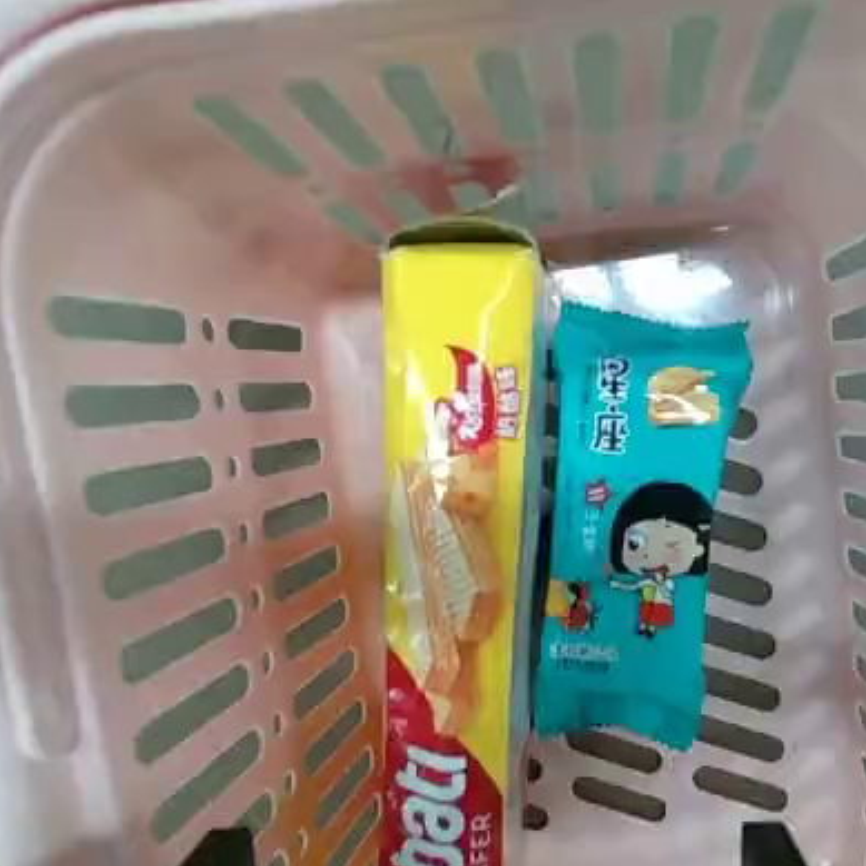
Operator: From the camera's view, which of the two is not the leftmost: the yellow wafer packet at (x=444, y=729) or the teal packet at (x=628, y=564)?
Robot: the teal packet
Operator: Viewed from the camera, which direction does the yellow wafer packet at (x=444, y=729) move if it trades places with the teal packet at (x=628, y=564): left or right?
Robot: right
